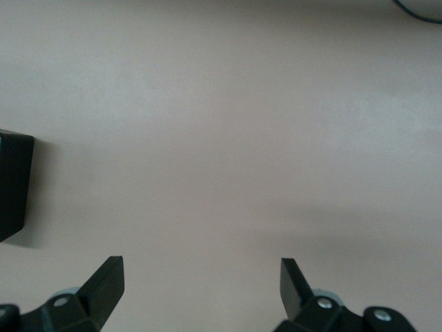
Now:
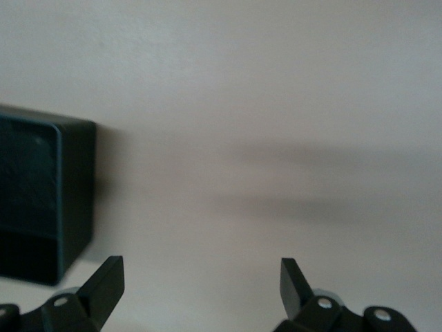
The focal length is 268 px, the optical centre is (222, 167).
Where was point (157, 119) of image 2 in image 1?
[79, 138]
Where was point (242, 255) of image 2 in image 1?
[136, 241]
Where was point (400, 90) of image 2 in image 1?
[238, 126]
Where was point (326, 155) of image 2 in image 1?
[193, 167]
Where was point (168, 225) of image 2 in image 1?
[83, 215]
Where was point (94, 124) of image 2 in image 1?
[32, 137]
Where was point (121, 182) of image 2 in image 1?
[50, 182]
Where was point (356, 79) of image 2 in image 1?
[209, 118]
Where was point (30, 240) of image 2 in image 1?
out of view
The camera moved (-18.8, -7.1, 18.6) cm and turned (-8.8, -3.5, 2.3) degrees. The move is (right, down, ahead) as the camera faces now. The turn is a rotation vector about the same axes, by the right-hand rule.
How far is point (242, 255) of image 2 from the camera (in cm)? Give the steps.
Match in image 1: (136, 241)
Lens distortion: small
With the camera's turn undone = (136, 241) rotated by (8.8, 3.5, -2.3) degrees = (158, 200)
Disparity in x = 158 - 242 = -84 px
Pixels from centre = 158 - 222 = -64 px
Depth = (focal length × move right - pixels from centre × move ahead) / disparity = (268 × (-18.8) - (-64) × 18.6) / (-84) = (-5038.4 - (-1190.4)) / (-84) = -3848 / (-84) = 45.8 cm
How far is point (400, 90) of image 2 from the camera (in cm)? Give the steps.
Match in image 1: (238, 126)
Lens distortion: small
With the camera's turn undone = (238, 126) rotated by (8.8, 3.5, -2.3) degrees = (253, 81)
Disparity in x = 253 - 400 = -147 px
Pixels from centre = 253 - 222 = 31 px
Depth = (focal length × move right - pixels from centre × move ahead) / disparity = (268 × (-18.8) - 31 × 18.6) / (-147) = (-5038.4 - 576.6) / (-147) = -5615 / (-147) = 38.2 cm
